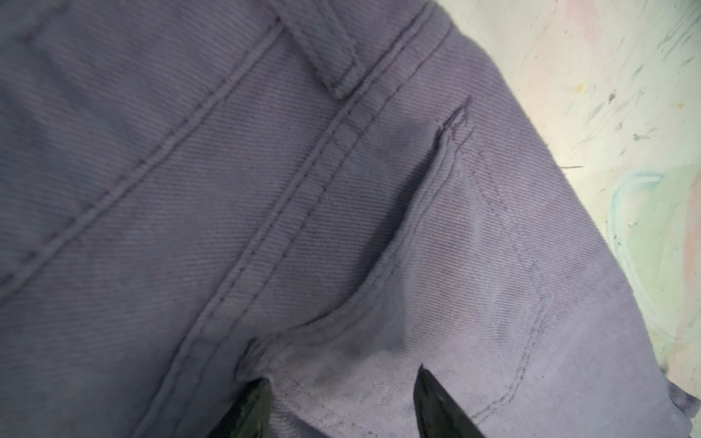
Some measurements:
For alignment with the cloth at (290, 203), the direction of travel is left.
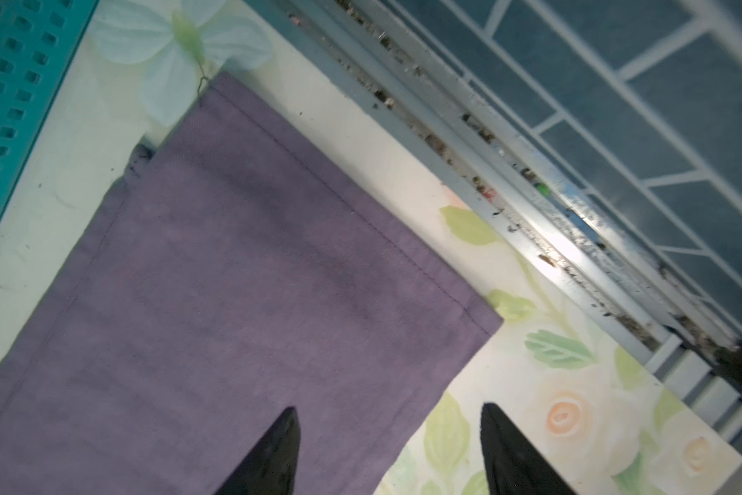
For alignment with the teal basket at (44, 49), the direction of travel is left.
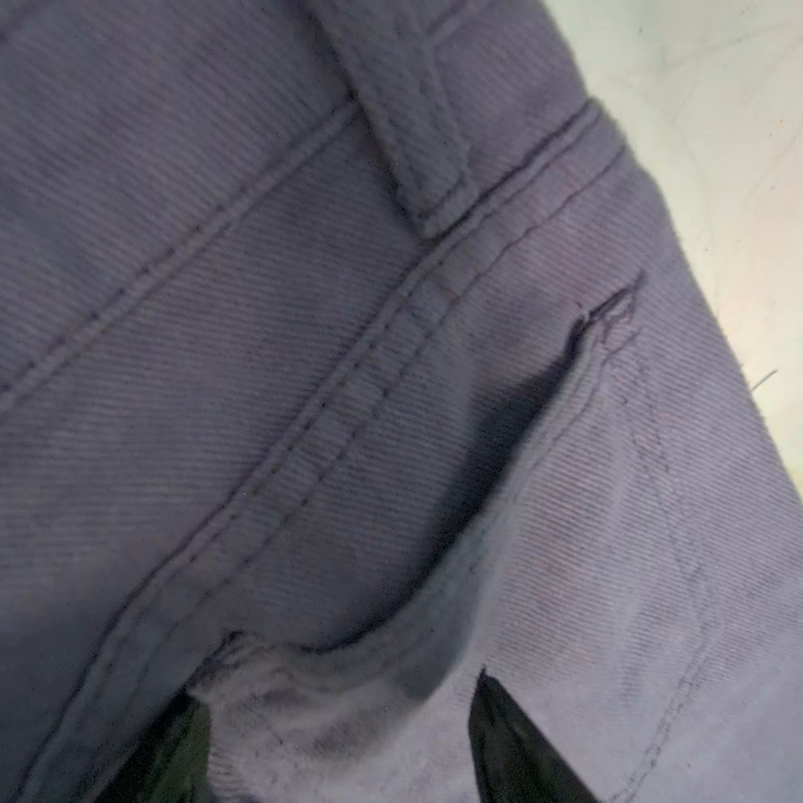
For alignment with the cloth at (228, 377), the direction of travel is left.
